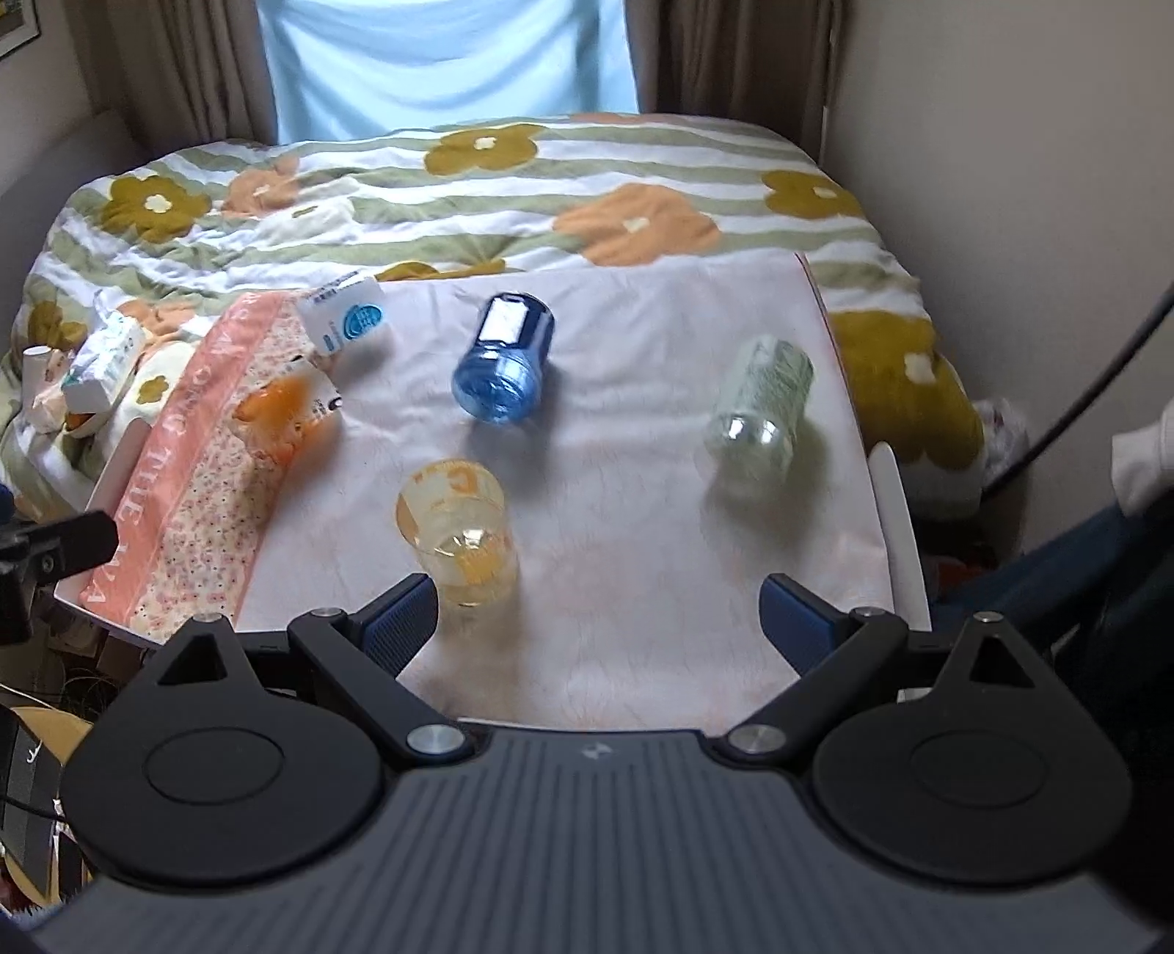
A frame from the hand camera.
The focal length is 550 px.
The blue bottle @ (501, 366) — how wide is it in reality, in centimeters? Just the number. 5.7
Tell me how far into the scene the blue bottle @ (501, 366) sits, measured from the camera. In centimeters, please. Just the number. 36.8
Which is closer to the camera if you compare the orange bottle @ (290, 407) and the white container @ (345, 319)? orange bottle
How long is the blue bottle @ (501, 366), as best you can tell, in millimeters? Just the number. 101
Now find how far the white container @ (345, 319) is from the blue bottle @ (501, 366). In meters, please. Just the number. 0.173
